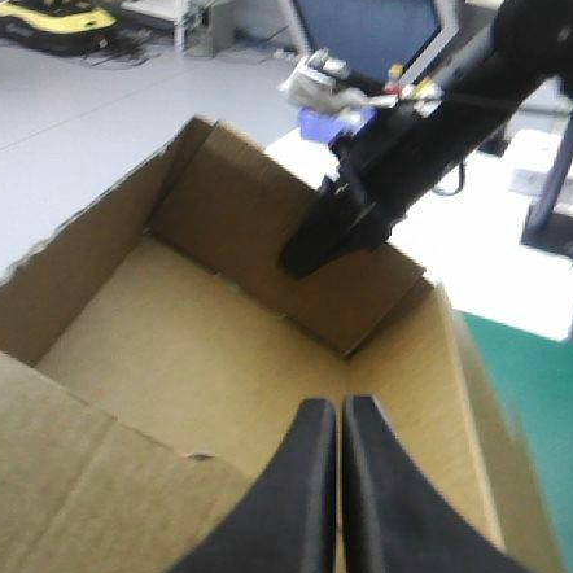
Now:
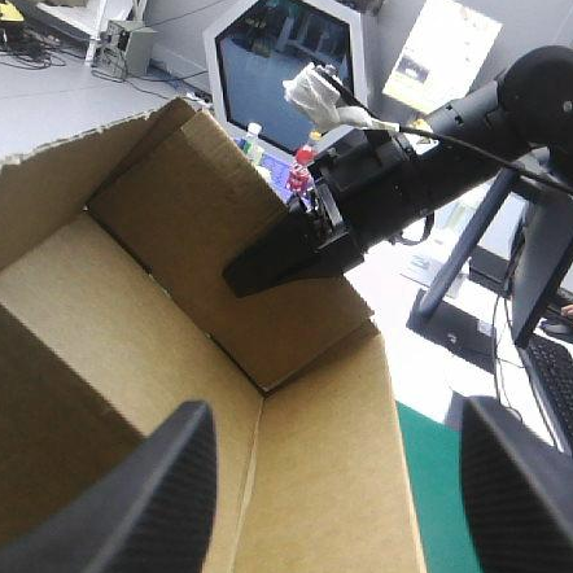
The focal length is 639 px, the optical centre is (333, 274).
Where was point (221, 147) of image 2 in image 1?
[244, 151]
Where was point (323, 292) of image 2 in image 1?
[371, 261]
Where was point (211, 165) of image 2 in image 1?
[241, 168]
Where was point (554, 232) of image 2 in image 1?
out of view
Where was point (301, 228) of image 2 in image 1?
[333, 210]
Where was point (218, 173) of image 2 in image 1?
[249, 174]
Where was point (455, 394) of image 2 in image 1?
out of view
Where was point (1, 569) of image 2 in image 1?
on the gripper
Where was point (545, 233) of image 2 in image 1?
out of view
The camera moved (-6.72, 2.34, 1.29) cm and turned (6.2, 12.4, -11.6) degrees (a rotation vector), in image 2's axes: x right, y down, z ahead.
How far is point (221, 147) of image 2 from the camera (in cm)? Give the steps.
Same point in image 1: (244, 151)
Lens distortion: small
Without the rotation = (244, 151) rotated by (-6.2, -12.4, 11.6) degrees = (121, 187)
Parallax in x = 121 - 221 = -100 px
Pixels from centre = 121 - 333 = -212 px
Depth = (focal length * move right - pixels from centre * move ahead) / parallax = (639 * (-6.72) - (-212) * 1.29) / (-100) = (-4294.08 - (-273.48)) / (-100) = -4020.6 / (-100) = 40.2 cm
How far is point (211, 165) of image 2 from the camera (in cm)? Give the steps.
Same point in image 1: (241, 168)
Lens distortion: small
Without the rotation = (241, 168) rotated by (-6.2, -12.4, 11.6) degrees = (114, 203)
Parallax in x = 114 - 211 = -97 px
Pixels from centre = 114 - 333 = -219 px
Depth = (focal length * move right - pixels from centre * move ahead) / parallax = (639 * (-6.72) - (-219) * 1.29) / (-97) = (-4294.08 - (-282.51)) / (-97) = -4011.57 / (-97) = 41.4 cm
